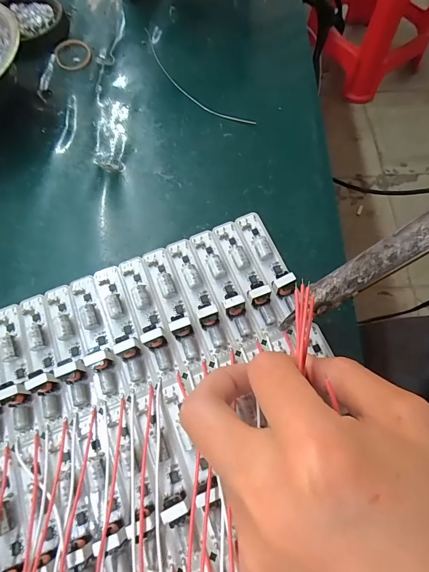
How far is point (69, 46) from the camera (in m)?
0.26
